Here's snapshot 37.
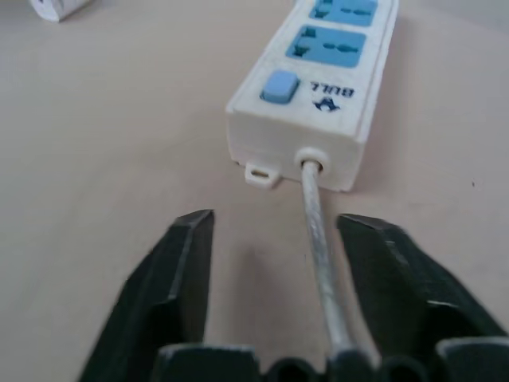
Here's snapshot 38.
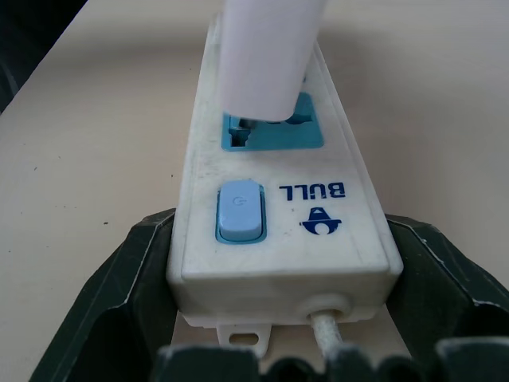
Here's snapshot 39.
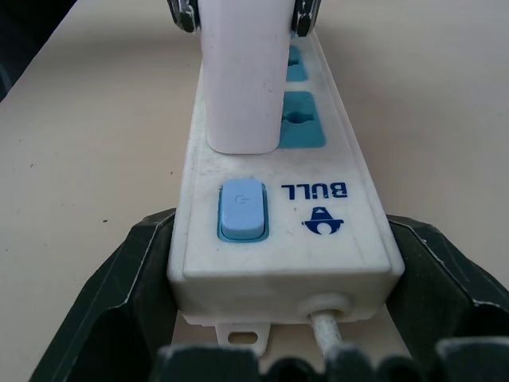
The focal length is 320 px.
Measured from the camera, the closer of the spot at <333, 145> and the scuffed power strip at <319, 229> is the scuffed power strip at <319, 229>.
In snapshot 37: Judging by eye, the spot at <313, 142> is 12.7 cm from the camera.
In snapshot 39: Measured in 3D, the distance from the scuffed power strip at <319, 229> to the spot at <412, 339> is 3.2 cm.
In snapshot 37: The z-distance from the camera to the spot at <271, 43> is 15.7 cm.
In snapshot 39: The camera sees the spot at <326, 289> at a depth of 7.4 cm.
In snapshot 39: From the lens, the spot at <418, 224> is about 7.9 cm away.
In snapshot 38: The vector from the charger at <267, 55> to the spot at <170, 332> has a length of 6.5 cm.
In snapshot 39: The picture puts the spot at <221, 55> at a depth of 7.7 cm.
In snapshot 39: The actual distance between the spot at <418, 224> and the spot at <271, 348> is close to 5.8 cm.
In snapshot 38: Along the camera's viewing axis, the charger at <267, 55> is 6.8 cm out.
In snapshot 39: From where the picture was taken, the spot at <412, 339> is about 7.2 cm away.
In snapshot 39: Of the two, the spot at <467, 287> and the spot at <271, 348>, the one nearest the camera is the spot at <467, 287>.
